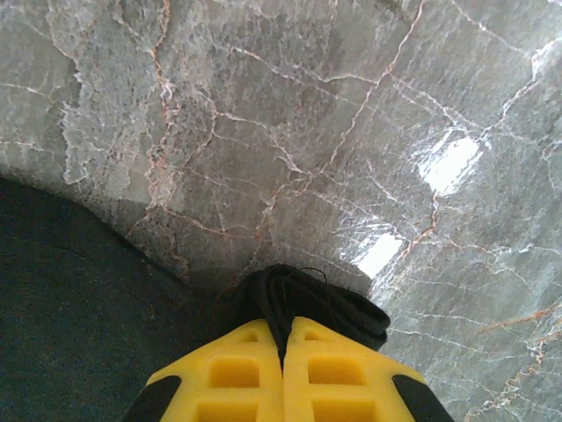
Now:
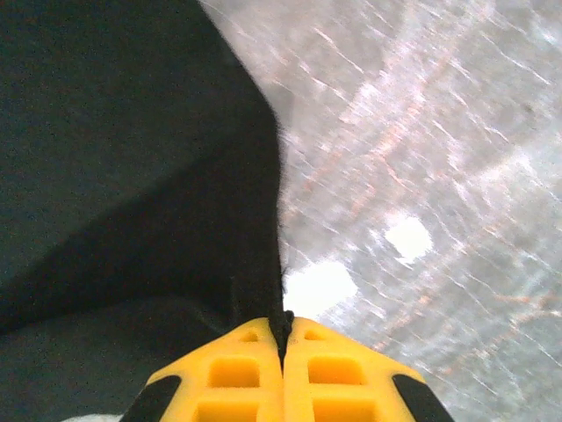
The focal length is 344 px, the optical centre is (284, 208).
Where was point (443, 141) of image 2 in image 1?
[256, 138]
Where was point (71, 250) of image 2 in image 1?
out of view
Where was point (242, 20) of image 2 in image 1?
out of view
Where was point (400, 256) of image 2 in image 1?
hidden
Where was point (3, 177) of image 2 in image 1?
out of view
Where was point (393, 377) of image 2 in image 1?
on the gripper
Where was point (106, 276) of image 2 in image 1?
out of view
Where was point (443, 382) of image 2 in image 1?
out of view
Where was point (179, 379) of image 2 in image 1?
on the gripper
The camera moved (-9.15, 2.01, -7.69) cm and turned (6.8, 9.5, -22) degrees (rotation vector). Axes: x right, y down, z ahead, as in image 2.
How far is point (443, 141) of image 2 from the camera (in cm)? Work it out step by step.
Same point in image 1: (256, 138)
Lens distortion: small
Without the rotation = (256, 138) rotated by (-6.8, -9.5, 22) degrees = (221, 162)
Parallax in x = 221 - 443 = -222 px
Pixels from centre = 221 - 284 = -63 px
Depth = (focal length * move right - pixels from centre * move ahead) / parallax = (344 * (-9.15) - (-63) * (-7.69)) / (-222) = (-3147.6 - 484.47) / (-222) = -3632.07 / (-222) = 16.4 cm
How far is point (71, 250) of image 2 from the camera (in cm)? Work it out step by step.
Same point in image 1: out of view, so can't triangulate
Depth ~ 15.7 cm
